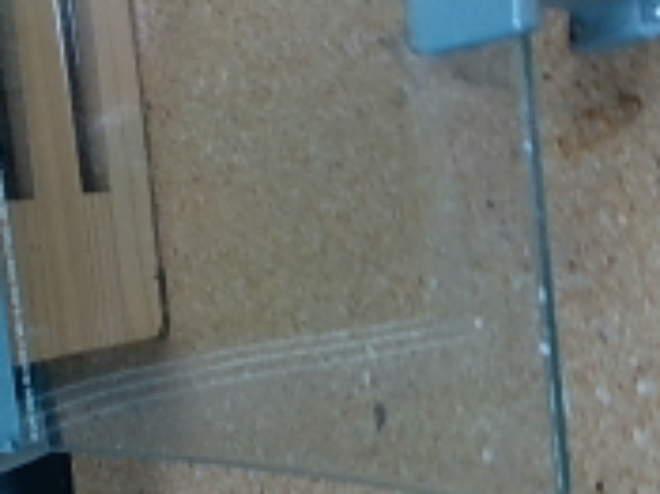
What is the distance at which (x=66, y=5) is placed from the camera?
1.039 feet

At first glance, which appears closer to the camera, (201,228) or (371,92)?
(371,92)

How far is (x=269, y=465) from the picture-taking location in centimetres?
31.3

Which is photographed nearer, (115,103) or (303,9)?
(303,9)

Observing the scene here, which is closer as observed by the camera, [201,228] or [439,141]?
[439,141]

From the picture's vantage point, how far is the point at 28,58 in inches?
12.14

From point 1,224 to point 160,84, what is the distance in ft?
0.238

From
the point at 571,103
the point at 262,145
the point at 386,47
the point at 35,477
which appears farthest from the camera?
the point at 35,477

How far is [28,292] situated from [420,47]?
0.157m

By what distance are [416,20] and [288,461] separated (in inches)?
6.07

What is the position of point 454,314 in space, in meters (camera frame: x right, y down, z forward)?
(0.029, 0.016, 0.266)

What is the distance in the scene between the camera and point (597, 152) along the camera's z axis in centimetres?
23.7

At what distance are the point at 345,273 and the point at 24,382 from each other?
8.4 centimetres

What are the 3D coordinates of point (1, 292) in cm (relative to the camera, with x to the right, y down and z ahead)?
(-8.1, 1.1, 28.0)

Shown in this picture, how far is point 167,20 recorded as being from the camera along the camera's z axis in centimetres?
32.2

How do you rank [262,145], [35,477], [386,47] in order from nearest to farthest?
[386,47] < [262,145] < [35,477]

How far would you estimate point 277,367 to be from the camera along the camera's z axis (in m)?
0.309

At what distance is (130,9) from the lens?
332 millimetres

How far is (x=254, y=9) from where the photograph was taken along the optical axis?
0.298 metres

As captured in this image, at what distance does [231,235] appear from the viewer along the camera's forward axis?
1.032 feet

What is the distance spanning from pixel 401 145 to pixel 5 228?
9.7 centimetres

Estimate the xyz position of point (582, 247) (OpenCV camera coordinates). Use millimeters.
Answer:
(52, 0, 242)

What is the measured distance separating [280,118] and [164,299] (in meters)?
0.074
